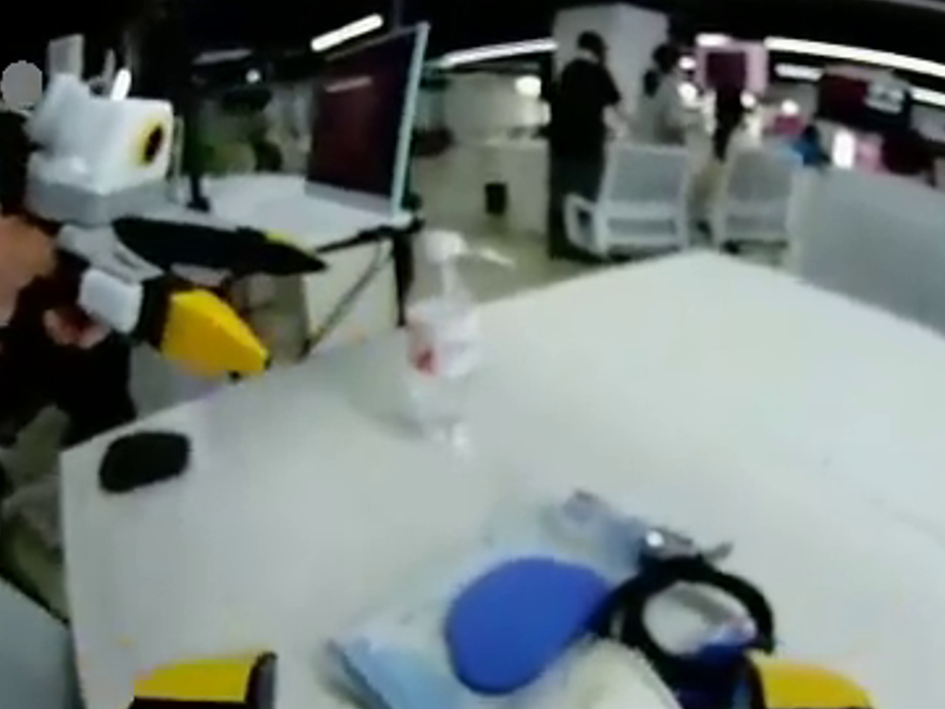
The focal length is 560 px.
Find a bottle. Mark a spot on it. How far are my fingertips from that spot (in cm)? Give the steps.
Where the fingertips would meet: at (541, 643), depth ≈ 12.8 cm
Bottle: at (444, 326), depth ≈ 43.7 cm
Forward = object depth − fingertip depth = 43.7 − 12.8 = 30.9 cm
Right of the fingertips ≈ -5.1 cm
Down from the fingertips ≈ -12.6 cm
Distance = √(forward² + right² + down²) = √(30.9² + (-5.1)² + (-12.6)²) = 33.8 cm
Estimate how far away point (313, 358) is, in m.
0.645
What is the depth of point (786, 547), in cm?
35.9
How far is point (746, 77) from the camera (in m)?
2.599
